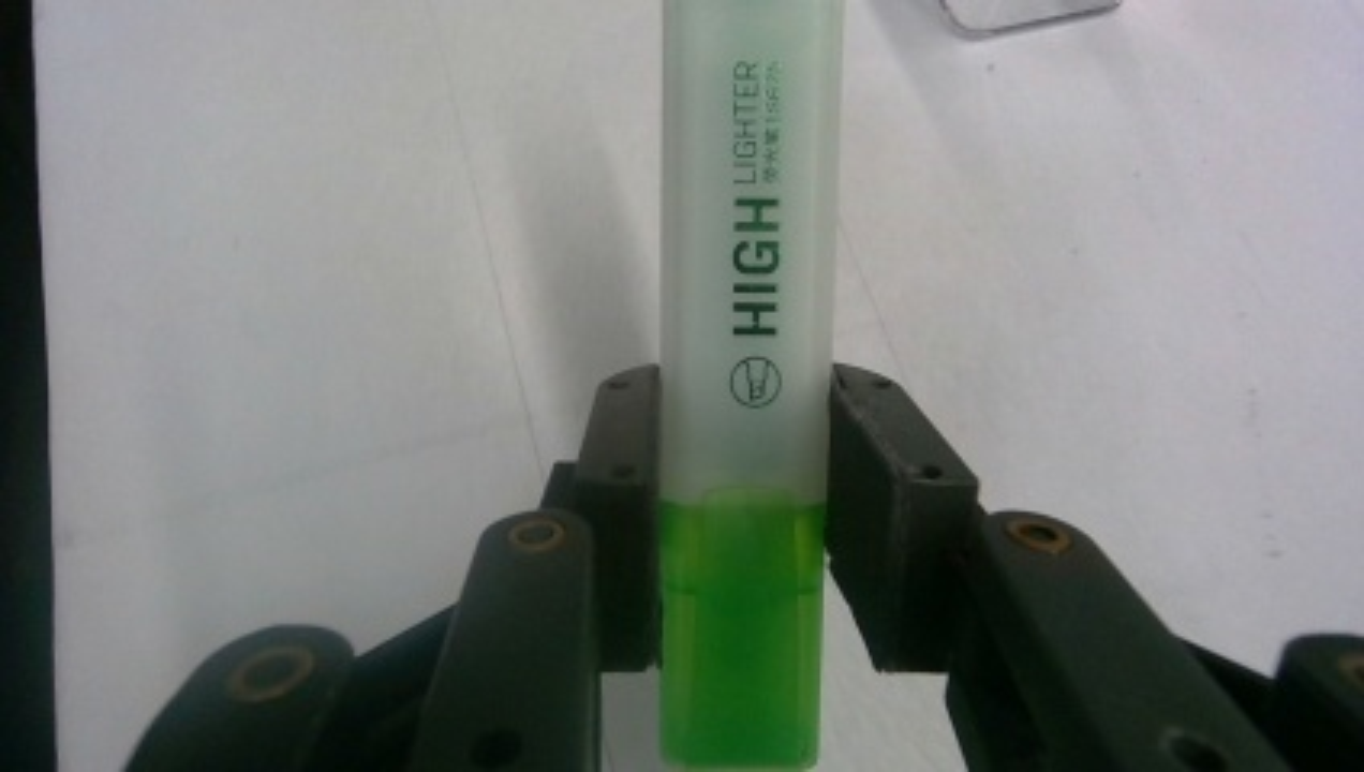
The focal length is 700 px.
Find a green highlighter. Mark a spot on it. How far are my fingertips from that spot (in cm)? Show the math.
Where the fingertips would meet: at (735, 439), depth ≈ 11.2 cm
Green highlighter: at (751, 49), depth ≈ 8.2 cm
Ahead = object depth − fingertip depth = 8.2 − 11.2 = -3.0 cm
Right of the fingertips ≈ -0.1 cm
Down from the fingertips ≈ -4.8 cm
Straight-line distance = √(ahead² + right² + down²) = √((-3.0)² + (-0.1)² + (-4.8)²) = 5.7 cm
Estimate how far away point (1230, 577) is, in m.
0.17
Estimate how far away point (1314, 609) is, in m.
0.16
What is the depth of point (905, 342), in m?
0.18
